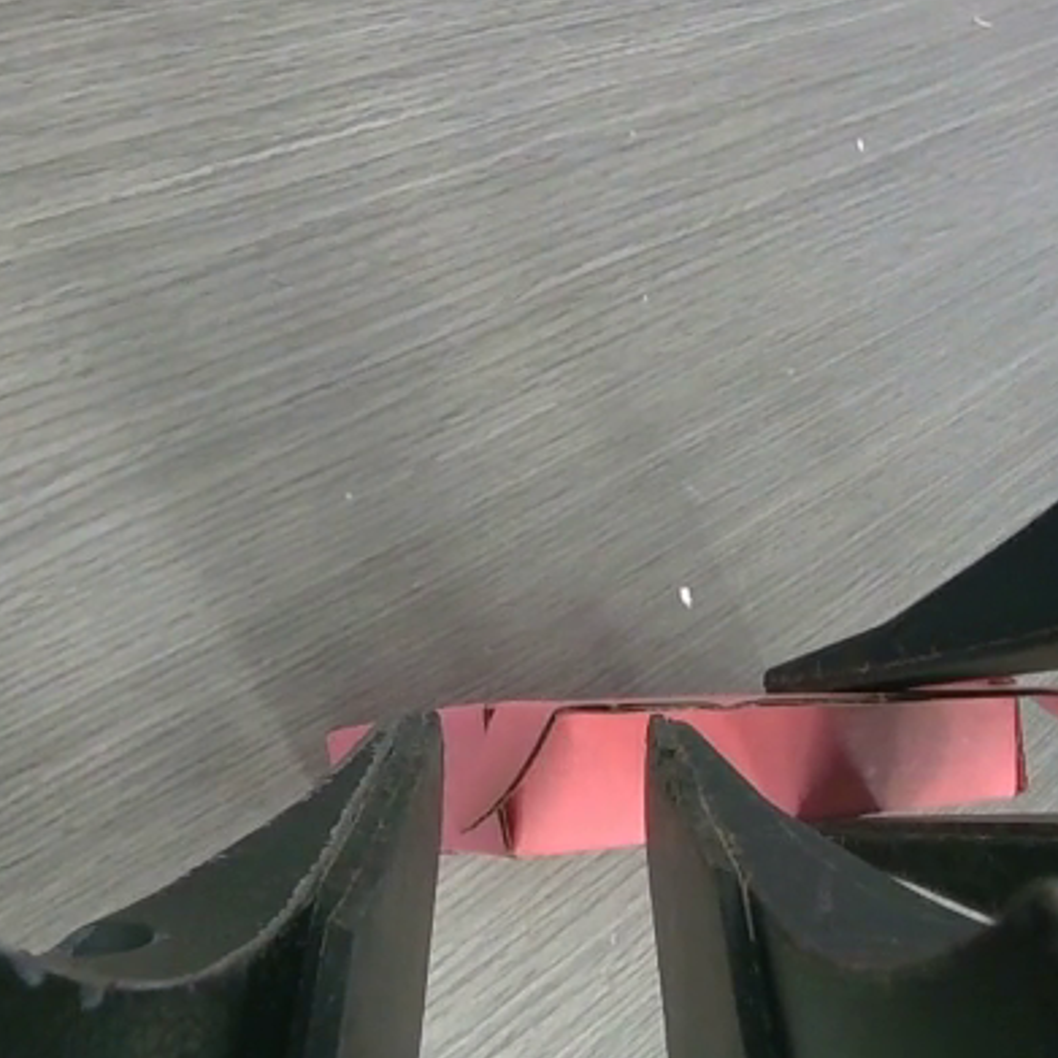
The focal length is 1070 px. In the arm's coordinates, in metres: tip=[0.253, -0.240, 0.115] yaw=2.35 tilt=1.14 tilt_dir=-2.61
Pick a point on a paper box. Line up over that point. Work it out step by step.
Paper box: pixel (542, 775)
Where the gripper would land: (541, 741)
Error right in the picture ≈ 0.011 m
Error up in the picture ≈ -0.003 m
Picture right, in the arm's axes = (cos(yaw), sin(yaw)) = (cos(2.35), sin(2.35)) = (-0.703, 0.711)
Picture up, in the arm's axes = (-sin(yaw), cos(yaw)) = (-0.711, -0.703)
Move = error right * picture right + error up * picture up = 0.011 * (-0.703, 0.711) + (-0.003) * (-0.711, -0.703) = (-0.006, 0.010) m
Goal = tip + move = (0.253, -0.240) + (-0.006, 0.010) = (0.247, -0.230) m
Length of the move = sqrt((-0.006)^2 + 0.010^2) = 0.012 m
Lined up before the move (within 0.02 m)? 0.012 < 0.02, so yes
